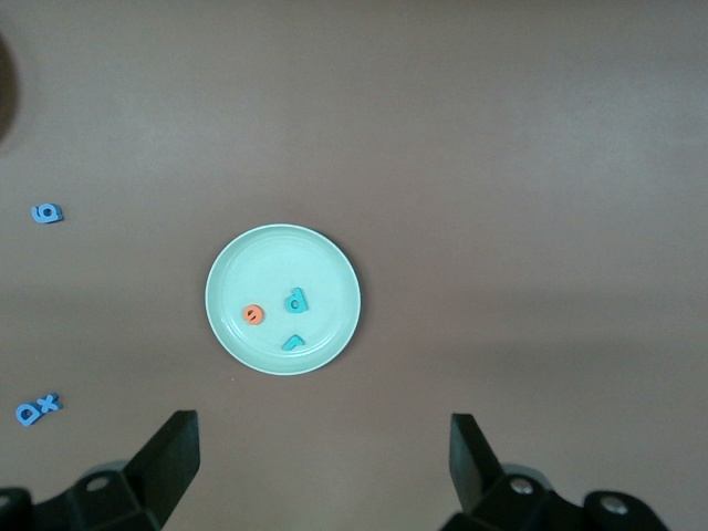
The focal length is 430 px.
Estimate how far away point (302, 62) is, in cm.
52.3
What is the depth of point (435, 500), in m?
0.613
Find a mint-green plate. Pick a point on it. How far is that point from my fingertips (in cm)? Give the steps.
Where the fingertips would meet: at (328, 423), depth ≈ 16.4 cm
Mint-green plate: at (271, 260), depth ≈ 55.8 cm
Ahead = object depth - fingertip depth = 55.8 - 16.4 = 39.4 cm
Right of the fingertips ≈ -10.0 cm
Down from the fingertips ≈ -6.8 cm
Total distance = sqrt(ahead^2 + right^2 + down^2) = sqrt(39.4^2 + (-10.0)^2 + (-6.8)^2) = 41.2 cm
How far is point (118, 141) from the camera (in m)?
0.544
